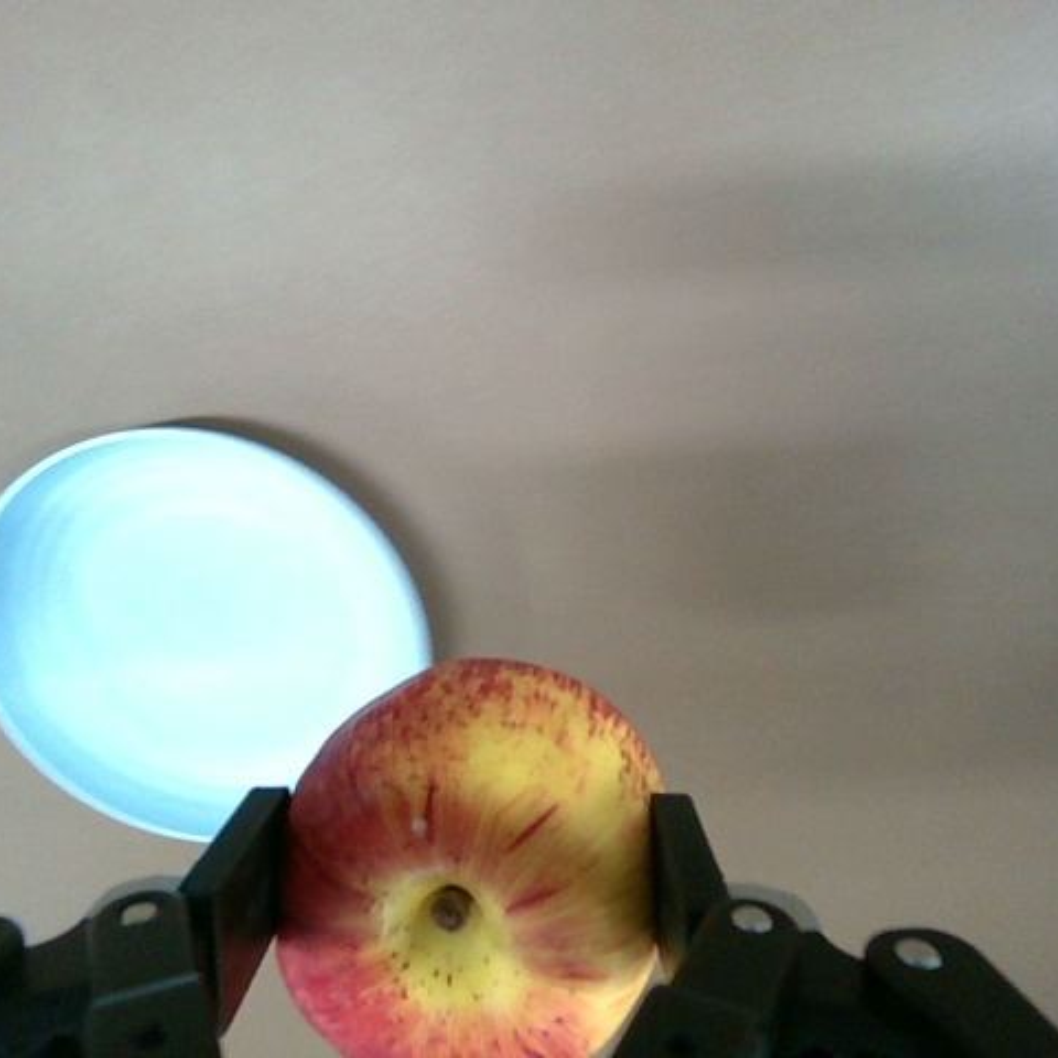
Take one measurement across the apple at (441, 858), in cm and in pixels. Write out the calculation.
Actual span ≈ 6.0 cm
Edges: (288, 853), (649, 866)
Span in pixels = √((649 − 288)² + (866 − 853)²) = 361 px
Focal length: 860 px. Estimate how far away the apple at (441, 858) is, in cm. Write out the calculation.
Distance from the camera = focal length × actual span / span in pixels = 860 × 6.0 / 361 = 14.3 cm
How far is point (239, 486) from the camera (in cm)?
35.5
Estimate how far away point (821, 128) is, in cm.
30.8
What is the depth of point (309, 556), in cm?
36.7
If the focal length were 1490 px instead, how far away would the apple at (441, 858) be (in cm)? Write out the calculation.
Distance from the camera = focal length × actual span / span in pixels = 1490 × 6.0 / 361 = 24.8 cm
